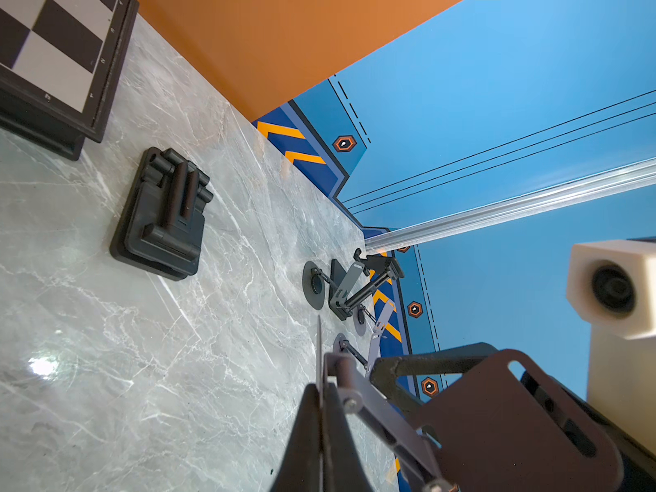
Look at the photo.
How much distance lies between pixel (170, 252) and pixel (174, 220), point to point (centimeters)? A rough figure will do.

Approximately 3 cm.

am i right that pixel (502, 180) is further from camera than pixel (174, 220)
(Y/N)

Y.

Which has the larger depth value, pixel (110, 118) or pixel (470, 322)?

Pixel (470, 322).

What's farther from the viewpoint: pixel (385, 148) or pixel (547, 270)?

Pixel (547, 270).

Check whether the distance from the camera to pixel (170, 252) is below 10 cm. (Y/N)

N.

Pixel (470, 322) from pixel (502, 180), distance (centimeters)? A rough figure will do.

Approximately 36 cm.

